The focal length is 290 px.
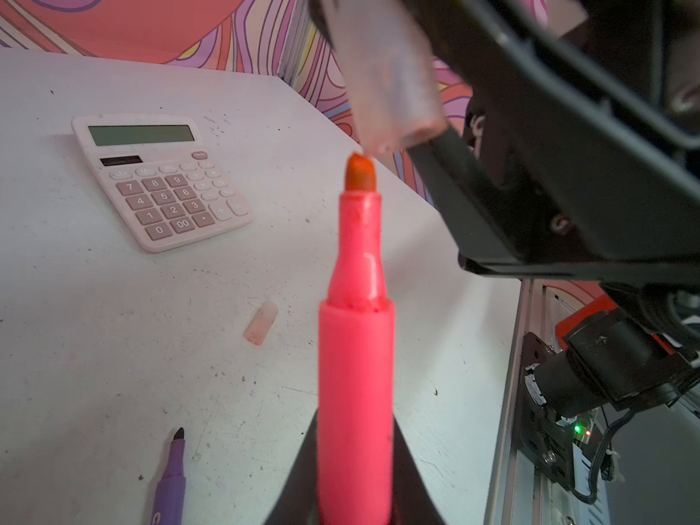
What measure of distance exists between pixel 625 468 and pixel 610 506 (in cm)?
7.8

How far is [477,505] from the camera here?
0.842 feet

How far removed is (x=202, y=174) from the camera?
1.091ft

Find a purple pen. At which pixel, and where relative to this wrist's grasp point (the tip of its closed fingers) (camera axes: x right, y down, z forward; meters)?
(171, 481), offset (-0.102, 0.068, 0.075)

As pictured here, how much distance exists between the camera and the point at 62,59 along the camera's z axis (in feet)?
1.256

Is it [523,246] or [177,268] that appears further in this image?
[177,268]

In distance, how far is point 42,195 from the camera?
0.256m

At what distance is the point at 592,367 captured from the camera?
0.982ft

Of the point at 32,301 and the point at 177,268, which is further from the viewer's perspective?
the point at 177,268

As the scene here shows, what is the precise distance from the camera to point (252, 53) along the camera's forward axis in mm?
649

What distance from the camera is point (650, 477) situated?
0.372 metres

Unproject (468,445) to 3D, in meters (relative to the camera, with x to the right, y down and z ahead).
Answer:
(0.117, 0.168, 0.291)

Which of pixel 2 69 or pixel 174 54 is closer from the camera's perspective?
pixel 2 69

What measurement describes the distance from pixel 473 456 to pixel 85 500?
11.57 inches

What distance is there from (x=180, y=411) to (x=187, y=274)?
0.113 m

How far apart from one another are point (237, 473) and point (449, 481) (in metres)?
0.179

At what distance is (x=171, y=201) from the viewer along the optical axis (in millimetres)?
291

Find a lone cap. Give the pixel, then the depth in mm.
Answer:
[261,323], 271 mm

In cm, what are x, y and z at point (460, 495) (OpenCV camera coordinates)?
(9.5, 18.7, 25.5)
